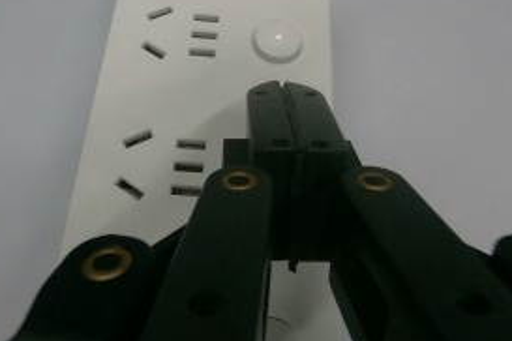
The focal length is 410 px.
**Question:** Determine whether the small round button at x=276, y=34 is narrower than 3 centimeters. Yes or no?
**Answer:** yes

